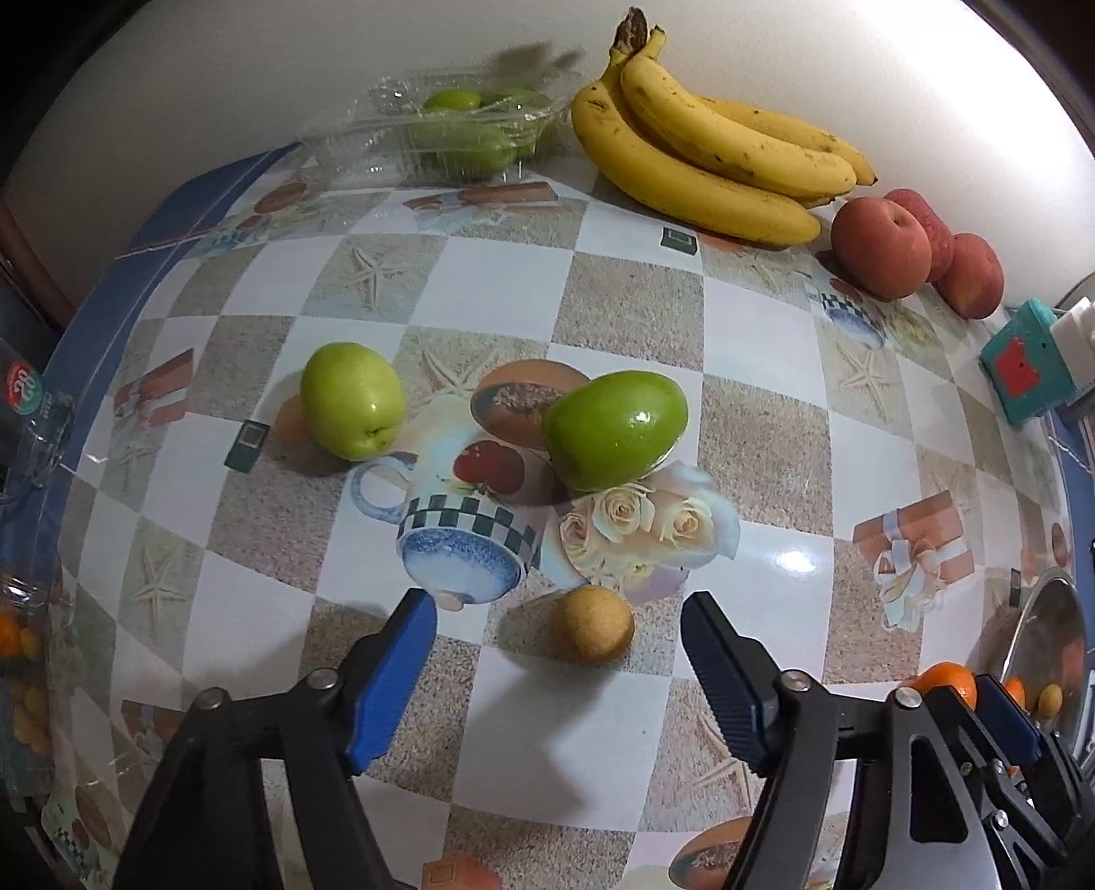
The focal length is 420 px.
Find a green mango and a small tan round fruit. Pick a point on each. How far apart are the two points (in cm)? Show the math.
Green mango: at (614, 428), depth ≈ 12.5 cm
Small tan round fruit: at (590, 619), depth ≈ 11.5 cm
Gap in the image plane ≈ 5.6 cm
Depth gap = 12.5 - 11.5 = 1.0 cm
Total distance = sqrt(gap in the image plane^2 + depth gap^2) = sqrt(5.6^2 + 1.0^2) = 5.7 cm
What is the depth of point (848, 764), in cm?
11.4
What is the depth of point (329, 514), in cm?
14.5
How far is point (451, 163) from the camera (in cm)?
20.4
